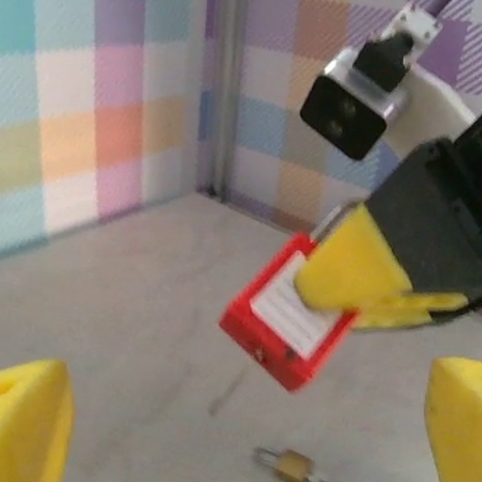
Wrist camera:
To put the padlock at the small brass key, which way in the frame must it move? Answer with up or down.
down
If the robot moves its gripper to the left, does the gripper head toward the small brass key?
no
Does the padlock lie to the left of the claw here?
no
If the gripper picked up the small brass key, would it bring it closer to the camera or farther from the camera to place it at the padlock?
closer
